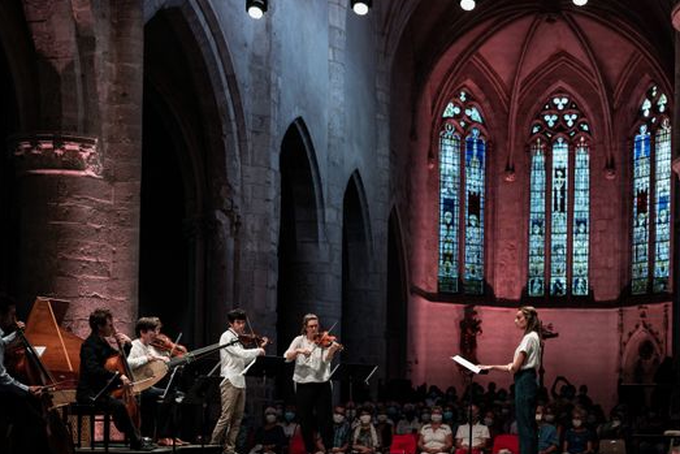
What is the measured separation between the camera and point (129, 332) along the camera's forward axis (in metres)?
14.2

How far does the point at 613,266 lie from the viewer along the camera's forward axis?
40.4 m

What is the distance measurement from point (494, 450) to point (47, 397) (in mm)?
9155

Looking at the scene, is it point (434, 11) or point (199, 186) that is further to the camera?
point (434, 11)

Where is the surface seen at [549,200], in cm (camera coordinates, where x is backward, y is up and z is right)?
(-4172, 83, 669)

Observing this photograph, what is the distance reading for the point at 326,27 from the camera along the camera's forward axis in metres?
26.0

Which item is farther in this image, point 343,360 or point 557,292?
point 557,292

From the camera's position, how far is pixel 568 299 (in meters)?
40.8

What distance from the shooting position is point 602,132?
41276 millimetres

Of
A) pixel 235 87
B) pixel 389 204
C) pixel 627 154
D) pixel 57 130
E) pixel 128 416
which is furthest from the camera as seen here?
pixel 627 154

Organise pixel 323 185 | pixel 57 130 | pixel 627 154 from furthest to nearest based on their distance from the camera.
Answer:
pixel 627 154, pixel 323 185, pixel 57 130

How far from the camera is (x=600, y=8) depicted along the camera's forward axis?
37551 millimetres

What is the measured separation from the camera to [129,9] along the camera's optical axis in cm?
1468

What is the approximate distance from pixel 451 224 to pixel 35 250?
27.8 metres

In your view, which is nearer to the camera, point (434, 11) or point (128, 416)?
point (128, 416)

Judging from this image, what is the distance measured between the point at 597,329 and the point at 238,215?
22144 millimetres

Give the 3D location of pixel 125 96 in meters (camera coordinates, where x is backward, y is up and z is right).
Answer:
(-14.47, 1.45, -2.39)

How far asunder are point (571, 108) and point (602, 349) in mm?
7868

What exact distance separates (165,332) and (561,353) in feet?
60.7

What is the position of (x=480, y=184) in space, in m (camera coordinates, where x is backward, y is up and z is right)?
(-41.69, 1.37, 4.48)

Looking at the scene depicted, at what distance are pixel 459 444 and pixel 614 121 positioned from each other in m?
23.9

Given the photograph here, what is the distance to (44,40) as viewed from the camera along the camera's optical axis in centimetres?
1387

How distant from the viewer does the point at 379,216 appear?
1219 inches
